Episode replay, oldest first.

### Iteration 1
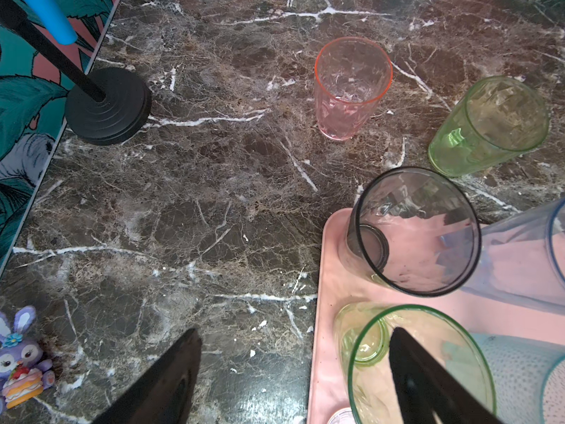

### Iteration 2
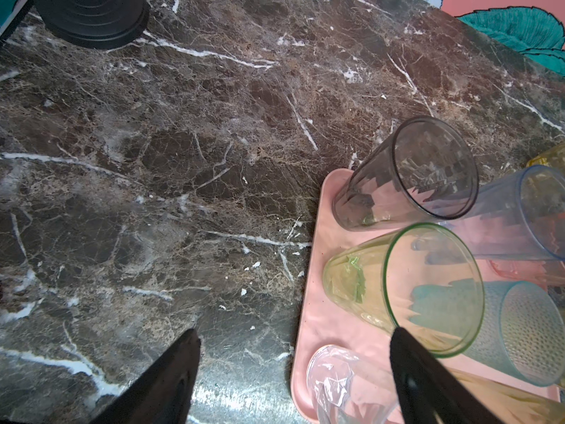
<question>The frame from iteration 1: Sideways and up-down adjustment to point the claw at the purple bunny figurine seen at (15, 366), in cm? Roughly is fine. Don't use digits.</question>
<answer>left: twenty-eight centimetres and down: sixteen centimetres</answer>
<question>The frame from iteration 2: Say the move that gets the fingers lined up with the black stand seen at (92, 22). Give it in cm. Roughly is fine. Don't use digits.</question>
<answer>left: twenty-three centimetres and up: fourteen centimetres</answer>
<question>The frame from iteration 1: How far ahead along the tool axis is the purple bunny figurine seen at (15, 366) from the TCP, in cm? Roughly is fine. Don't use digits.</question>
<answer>nine centimetres</answer>
